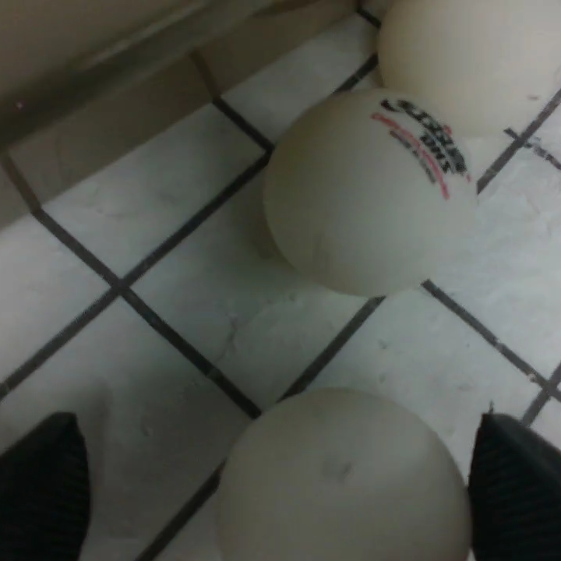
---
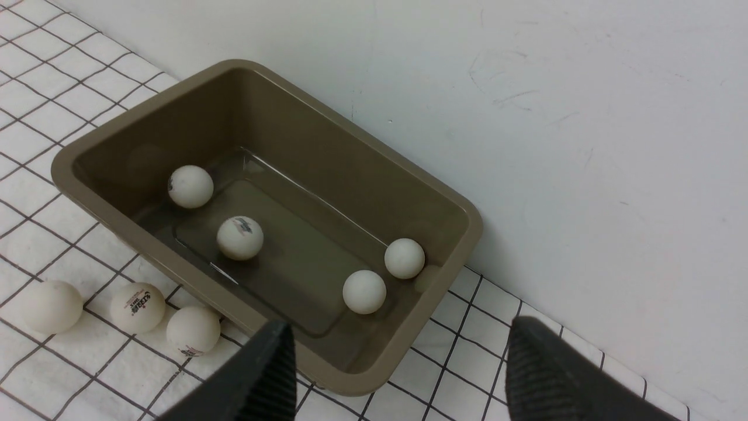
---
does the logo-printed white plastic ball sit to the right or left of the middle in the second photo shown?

left

